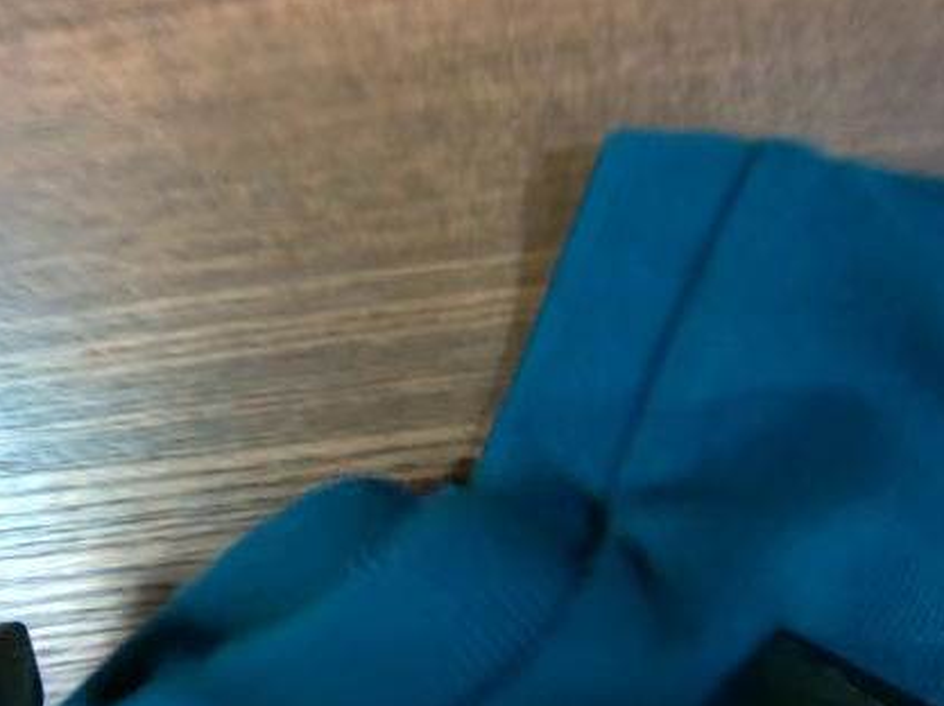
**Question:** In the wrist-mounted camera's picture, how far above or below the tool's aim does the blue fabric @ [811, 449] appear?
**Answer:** 2 cm up

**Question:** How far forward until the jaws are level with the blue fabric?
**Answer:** 2 cm

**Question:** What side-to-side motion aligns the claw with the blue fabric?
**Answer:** 6 cm to the right

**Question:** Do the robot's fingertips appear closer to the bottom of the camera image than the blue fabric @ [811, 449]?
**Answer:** yes

